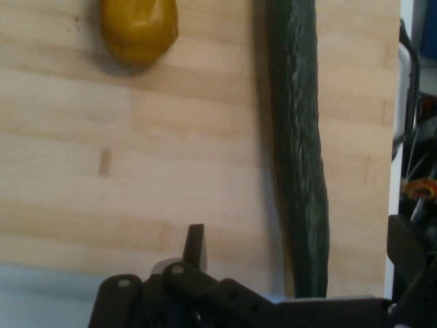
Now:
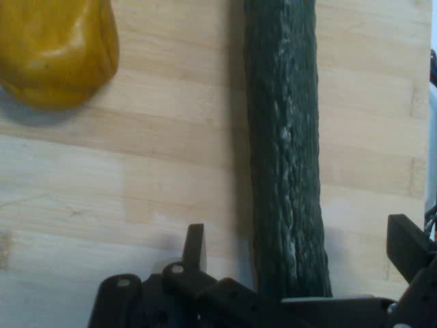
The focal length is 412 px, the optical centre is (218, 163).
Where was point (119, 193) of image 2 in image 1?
[180, 124]
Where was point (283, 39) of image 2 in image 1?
[293, 11]
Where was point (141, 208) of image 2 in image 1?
[195, 134]
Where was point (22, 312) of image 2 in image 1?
[119, 201]
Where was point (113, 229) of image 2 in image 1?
[177, 147]
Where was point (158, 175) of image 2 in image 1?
[205, 111]
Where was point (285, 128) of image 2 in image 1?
[295, 74]
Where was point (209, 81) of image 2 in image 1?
[239, 44]
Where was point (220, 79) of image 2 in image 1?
[247, 43]
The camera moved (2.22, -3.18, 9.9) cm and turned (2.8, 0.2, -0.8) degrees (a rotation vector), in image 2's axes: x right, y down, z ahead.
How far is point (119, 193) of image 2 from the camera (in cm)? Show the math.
Match in image 1: (180, 124)
Lens distortion: small
Without the rotation = (180, 124) rotated by (-2.8, -0.2, 0.8) degrees = (179, 144)
Parallax in x = 179 - 119 = 60 px
Pixels from centre = 179 - 218 = -39 px
Depth = (focal length × move right - pixels from centre × move ahead) / parallax = (412 × 2.22 - (-39) × 9.9) / 60 = (914.64 - (-386.1)) / 60 = 1300.74 / 60 = 21.7 cm
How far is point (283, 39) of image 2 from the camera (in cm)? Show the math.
Match in image 1: (293, 11)
Lens distortion: small
Without the rotation = (293, 11) rotated by (-2.8, -0.2, 0.8) degrees = (292, 35)
Parallax in x = 292 - 283 = 9 px, too small to triangulate
Estimated depth ≈ 20.2 cm
